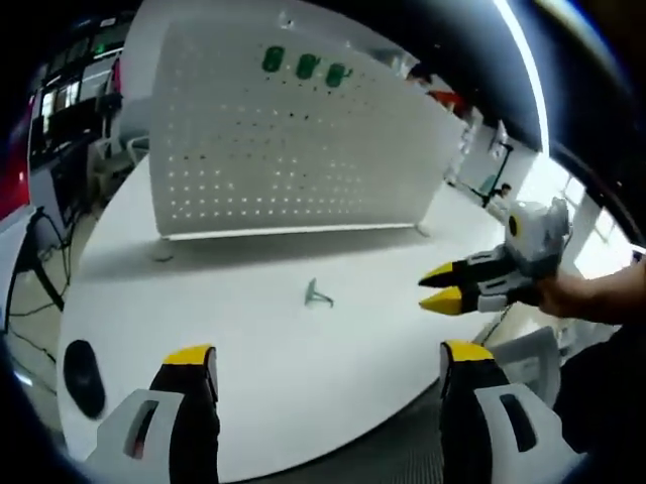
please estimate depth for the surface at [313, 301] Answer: 31.7 centimetres.
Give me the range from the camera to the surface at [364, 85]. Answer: 29.0 centimetres.
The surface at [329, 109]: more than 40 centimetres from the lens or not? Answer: No.
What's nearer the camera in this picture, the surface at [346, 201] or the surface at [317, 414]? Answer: The surface at [317, 414].
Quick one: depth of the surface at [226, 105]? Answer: 23.0 centimetres.
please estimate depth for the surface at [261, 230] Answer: 40.7 centimetres.
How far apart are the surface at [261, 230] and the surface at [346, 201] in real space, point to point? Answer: 18.9 centimetres.
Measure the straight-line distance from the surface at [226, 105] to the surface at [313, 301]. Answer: 31.9 centimetres.
